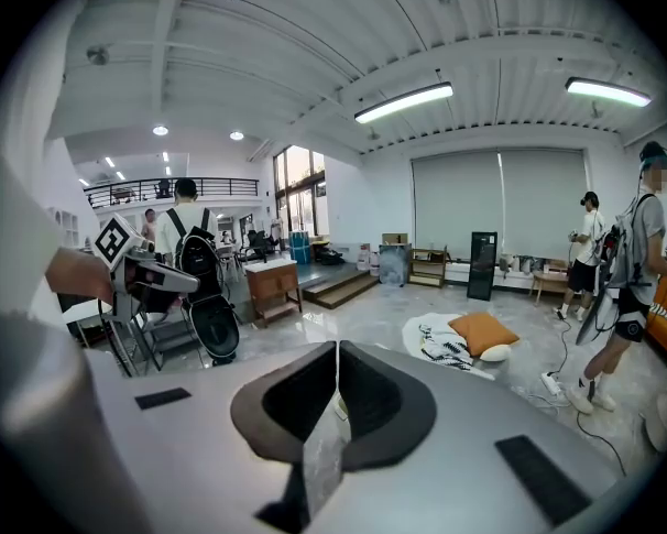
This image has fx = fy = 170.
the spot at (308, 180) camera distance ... 5.27 m
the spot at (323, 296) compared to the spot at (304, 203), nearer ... the spot at (323, 296)
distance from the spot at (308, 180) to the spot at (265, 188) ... 2.94 m
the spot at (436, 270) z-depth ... 2.95 m
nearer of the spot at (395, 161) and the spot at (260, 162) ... the spot at (395, 161)
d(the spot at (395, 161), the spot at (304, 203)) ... 3.57 m
